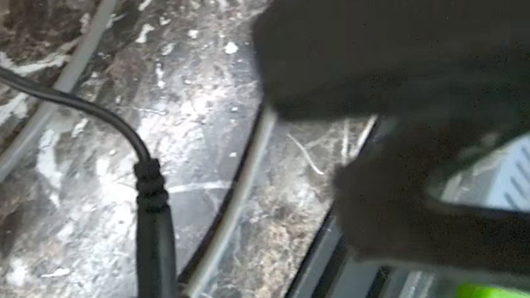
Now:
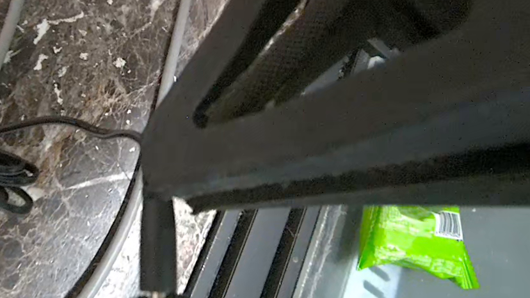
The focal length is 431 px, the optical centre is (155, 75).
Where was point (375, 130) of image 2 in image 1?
moved
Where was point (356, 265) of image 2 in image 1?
out of view
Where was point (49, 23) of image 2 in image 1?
out of view
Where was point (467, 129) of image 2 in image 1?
moved
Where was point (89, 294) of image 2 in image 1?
out of view
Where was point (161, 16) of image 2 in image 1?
hidden
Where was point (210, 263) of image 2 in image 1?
out of view
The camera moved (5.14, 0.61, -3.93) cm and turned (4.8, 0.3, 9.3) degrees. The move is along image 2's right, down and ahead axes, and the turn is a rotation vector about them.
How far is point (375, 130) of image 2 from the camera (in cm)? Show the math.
Same point in image 1: it moved, so can't triangulate
Estimated depth ≈ 6.3 cm
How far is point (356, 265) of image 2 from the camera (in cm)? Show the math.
Same point in image 1: out of view, so can't triangulate
Estimated depth ≈ 25.7 cm
